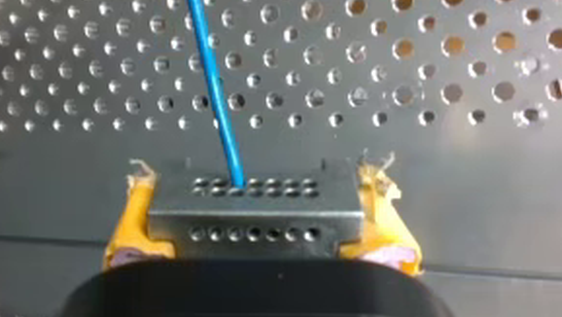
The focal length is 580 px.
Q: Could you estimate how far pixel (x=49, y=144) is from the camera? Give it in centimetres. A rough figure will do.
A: about 33 cm
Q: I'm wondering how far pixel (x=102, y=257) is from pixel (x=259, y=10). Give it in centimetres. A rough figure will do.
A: about 17 cm
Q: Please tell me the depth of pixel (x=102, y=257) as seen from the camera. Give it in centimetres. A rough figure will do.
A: about 33 cm
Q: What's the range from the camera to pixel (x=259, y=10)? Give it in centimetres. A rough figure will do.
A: about 27 cm
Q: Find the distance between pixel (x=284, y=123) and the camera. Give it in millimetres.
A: about 280 mm
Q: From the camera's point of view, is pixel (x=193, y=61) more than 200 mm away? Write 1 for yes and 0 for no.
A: 1
